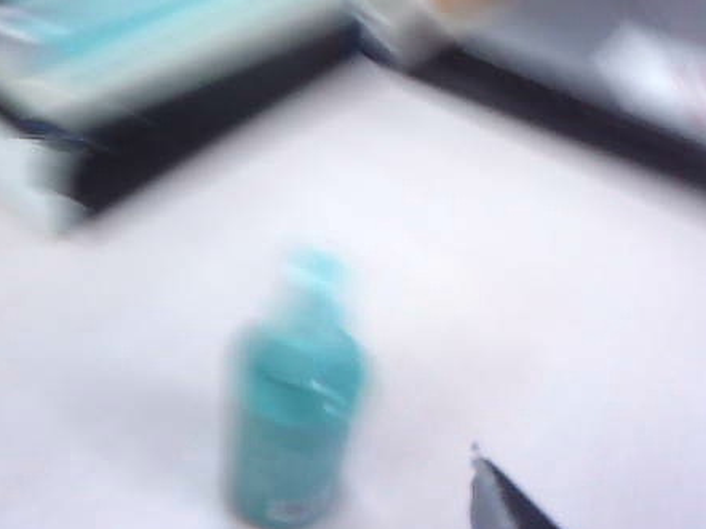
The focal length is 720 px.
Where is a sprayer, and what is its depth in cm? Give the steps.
Location: (293, 408)
Endpoints: (236, 384), (359, 399)
Size in pixels = √((359 − 236)² + (399 − 384)²) = 124 px
Physical size ≈ 4.0 cm
Depth = focal length × physical size / size in pixels = 720 × 4.0 / 124 = 23.2 cm
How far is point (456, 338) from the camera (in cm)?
34.9
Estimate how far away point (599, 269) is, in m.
0.397
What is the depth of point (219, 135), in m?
0.444
